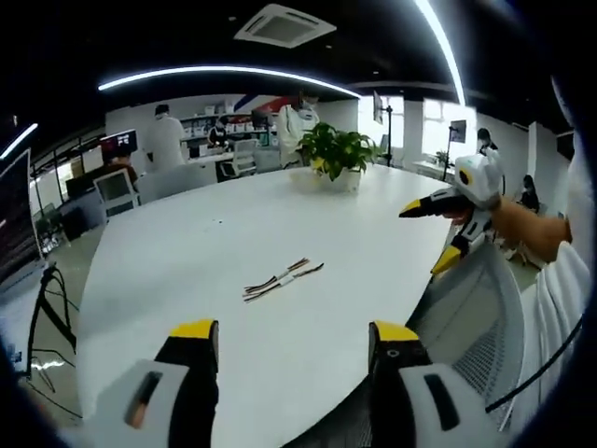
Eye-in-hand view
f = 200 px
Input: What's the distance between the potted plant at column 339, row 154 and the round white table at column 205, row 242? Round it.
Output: about 65 cm
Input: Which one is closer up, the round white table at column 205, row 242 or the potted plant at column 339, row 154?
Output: the round white table
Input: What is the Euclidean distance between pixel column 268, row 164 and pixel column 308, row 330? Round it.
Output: about 301 cm
